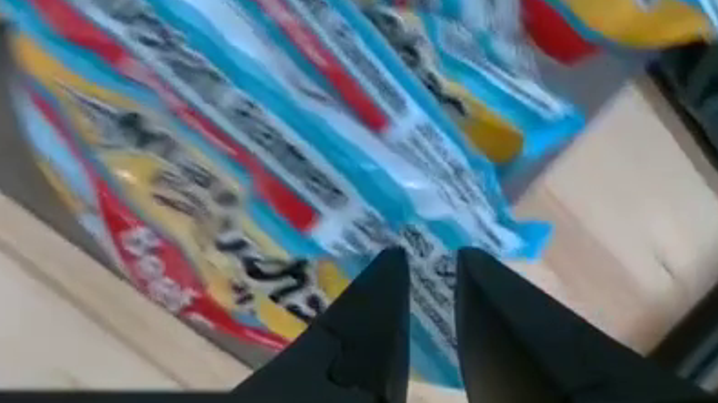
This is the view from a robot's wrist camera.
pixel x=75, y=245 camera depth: 23.4 centimetres
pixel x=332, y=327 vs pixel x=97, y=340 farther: Pixel x=97, y=340
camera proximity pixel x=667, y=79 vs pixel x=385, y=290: Pixel x=385, y=290
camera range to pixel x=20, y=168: 22.2 centimetres
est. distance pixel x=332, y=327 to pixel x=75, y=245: 19.4 centimetres
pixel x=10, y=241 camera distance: 22.9 centimetres
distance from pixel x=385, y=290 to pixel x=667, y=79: 23.3 centimetres
